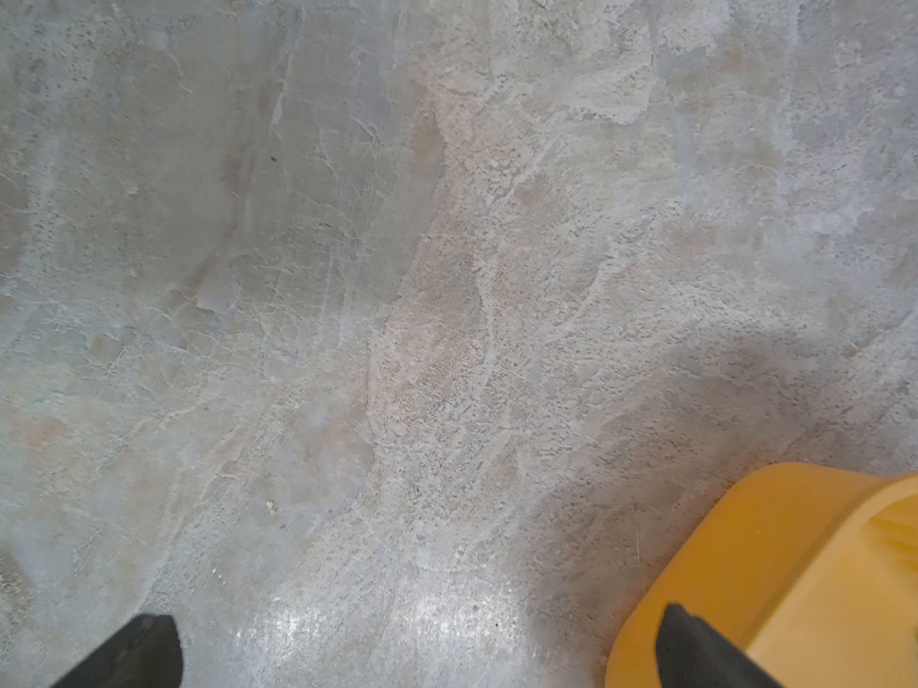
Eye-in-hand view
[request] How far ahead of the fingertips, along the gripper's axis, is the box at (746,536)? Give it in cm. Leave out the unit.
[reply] 7.8
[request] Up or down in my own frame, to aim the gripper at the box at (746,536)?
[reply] down
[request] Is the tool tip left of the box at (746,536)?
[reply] Yep
